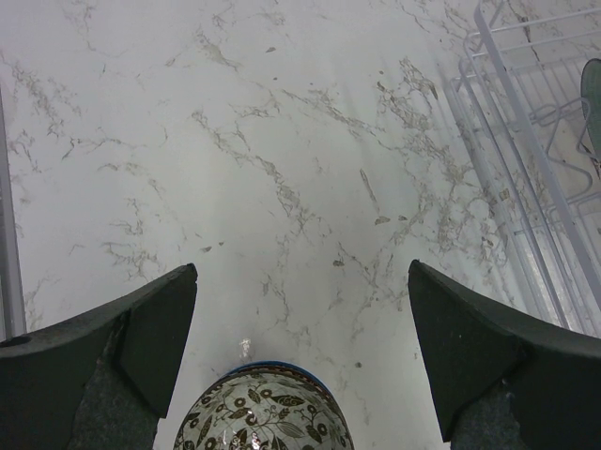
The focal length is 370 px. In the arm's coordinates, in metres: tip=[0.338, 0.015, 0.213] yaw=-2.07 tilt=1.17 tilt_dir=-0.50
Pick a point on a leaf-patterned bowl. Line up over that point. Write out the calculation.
Leaf-patterned bowl: at (268, 405)
Where the gripper would land: (303, 308)
Error right in the image ≈ -0.027 m
Error up in the image ≈ -0.075 m
Image right, in the arm's axes = (cos(yaw), sin(yaw)) = (cos(-2.07), sin(-2.07)) = (-0.479, -0.878)
Image up, in the arm's axes = (-sin(yaw), cos(yaw)) = (0.878, -0.479)
Move = error right × image right + error up × image up = -0.027 × (-0.479, -0.878) + (-0.075) × (0.878, -0.479) = (-0.053, 0.060) m
New position = tip + move = (0.338, 0.015) + (-0.053, 0.060) = (0.285, 0.075) m
Distance to move = √((-0.053)² + 0.060²) = 0.080 m
Already lined up (within 0.02 m)? 0.080 ≥ 0.02, so no
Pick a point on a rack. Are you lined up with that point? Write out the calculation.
Rack: at (522, 114)
Where the gripper would land: (303, 308)
Error right in the image ≈ 0.165 m
Error up in the image ≈ 0.133 m
Image right, in the arm's axes = (cos(yaw), sin(yaw)) = (cos(-2.07), sin(-2.07)) = (-0.479, -0.878)
Image up, in the arm's axes = (-sin(yaw), cos(yaw)) = (0.878, -0.479)
Move = error right × image right + error up × image up = 0.165 × (-0.479, -0.878) + 0.133 × (0.878, -0.479) = (0.038, -0.209) m
New position = tip + move = (0.338, 0.015) + (0.038, -0.209) = (0.376, -0.194) m
Distance to move = √(0.038² + (-0.209)²) = 0.212 m
Lined up (within 0.02 m)? 0.212 ≥ 0.02, so no
